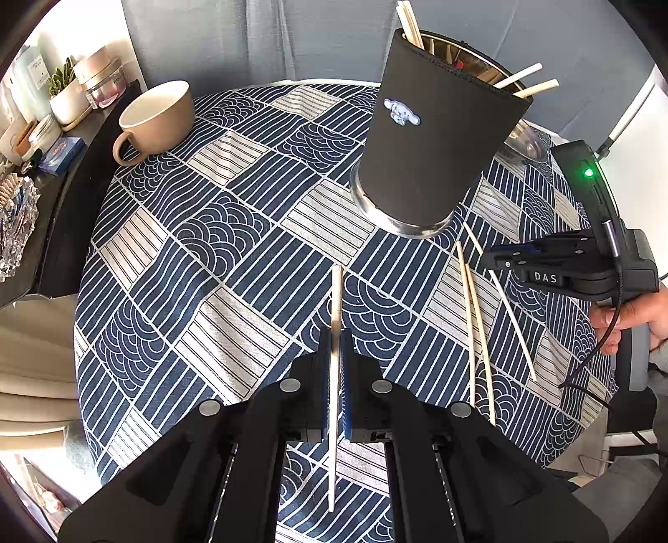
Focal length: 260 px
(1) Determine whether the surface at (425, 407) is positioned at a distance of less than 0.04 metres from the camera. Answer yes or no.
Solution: No
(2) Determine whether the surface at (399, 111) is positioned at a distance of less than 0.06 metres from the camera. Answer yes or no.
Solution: No
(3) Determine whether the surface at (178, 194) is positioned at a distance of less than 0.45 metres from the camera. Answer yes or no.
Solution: Yes
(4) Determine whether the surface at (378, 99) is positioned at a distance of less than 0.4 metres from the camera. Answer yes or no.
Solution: Yes
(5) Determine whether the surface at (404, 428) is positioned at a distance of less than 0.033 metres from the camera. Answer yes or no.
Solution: No
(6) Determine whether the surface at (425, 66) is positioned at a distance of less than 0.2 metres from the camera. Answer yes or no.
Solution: Yes
